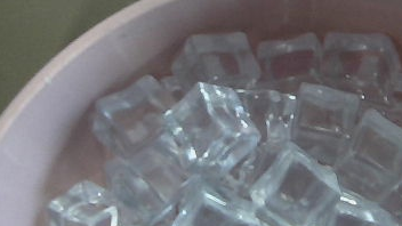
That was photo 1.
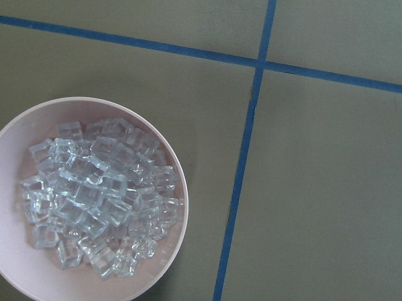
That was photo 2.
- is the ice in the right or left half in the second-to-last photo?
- Right
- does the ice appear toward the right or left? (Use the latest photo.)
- Left
